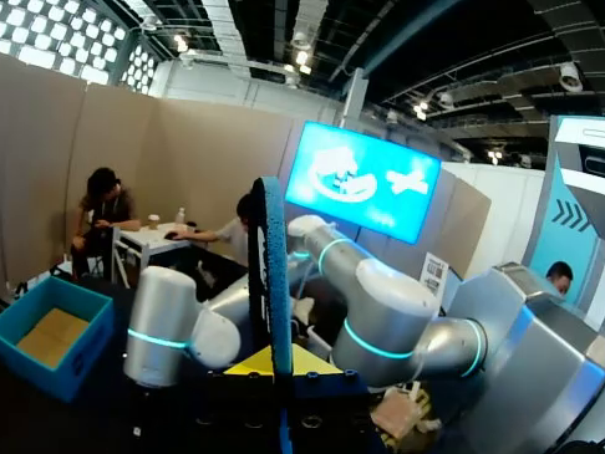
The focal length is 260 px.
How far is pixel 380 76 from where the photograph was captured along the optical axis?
6.315m

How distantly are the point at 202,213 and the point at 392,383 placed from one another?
87.58 inches

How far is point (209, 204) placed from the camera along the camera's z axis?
225.1 cm

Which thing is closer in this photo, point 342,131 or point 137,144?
point 342,131

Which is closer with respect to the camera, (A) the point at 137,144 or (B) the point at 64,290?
(B) the point at 64,290

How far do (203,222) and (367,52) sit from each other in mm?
6041

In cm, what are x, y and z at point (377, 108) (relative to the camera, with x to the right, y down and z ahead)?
(236.6, -368.9, 739.1)

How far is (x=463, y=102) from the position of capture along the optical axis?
5.841 metres

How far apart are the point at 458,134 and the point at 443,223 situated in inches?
251.68

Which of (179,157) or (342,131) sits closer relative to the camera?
(342,131)

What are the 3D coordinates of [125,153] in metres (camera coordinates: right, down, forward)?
(-1.743, -0.769, 2.120)

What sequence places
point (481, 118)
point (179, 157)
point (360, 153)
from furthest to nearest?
point (481, 118) > point (179, 157) > point (360, 153)

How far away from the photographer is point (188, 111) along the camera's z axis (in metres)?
2.141

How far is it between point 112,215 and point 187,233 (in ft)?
2.194

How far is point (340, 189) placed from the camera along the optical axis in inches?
74.47

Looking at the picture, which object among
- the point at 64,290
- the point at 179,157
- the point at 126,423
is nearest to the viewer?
the point at 126,423

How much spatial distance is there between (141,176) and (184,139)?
2.000ft

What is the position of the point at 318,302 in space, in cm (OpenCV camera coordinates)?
(12.5, 58.7, 198.4)

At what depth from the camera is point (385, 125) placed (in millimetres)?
7491

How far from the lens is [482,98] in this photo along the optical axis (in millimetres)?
5073

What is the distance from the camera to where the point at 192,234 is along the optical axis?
192.4cm

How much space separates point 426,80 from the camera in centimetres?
536.5

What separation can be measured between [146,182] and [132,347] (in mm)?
2431
